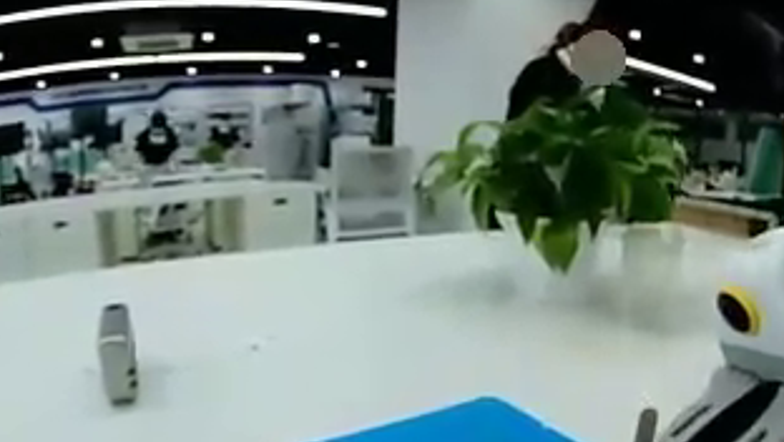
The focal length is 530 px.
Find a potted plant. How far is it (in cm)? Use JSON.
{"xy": [581, 164], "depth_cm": 67.2}
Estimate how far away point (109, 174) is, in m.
4.31
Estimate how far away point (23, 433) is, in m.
0.36
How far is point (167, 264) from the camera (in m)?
0.98
